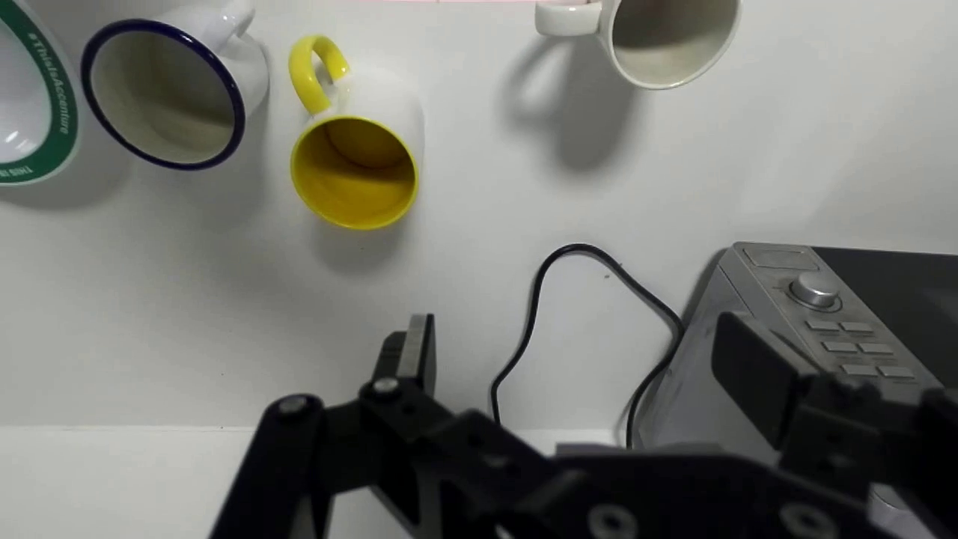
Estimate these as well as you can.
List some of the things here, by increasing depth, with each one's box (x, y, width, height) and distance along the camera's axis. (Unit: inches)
white mug: [535, 0, 205, 90], 13.0 in
green and white bowl: [0, 0, 79, 186], 13.8 in
white mug: [82, 0, 187, 170], 14.8 in
silver microwave: [629, 243, 329, 295], 16.2 in
yellow and white mug: [289, 35, 135, 195], 16.4 in

